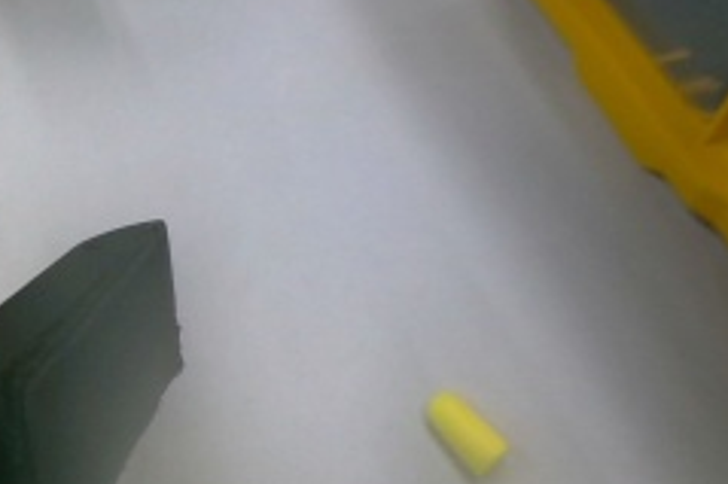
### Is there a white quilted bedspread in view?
no

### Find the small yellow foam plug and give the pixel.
(467, 433)

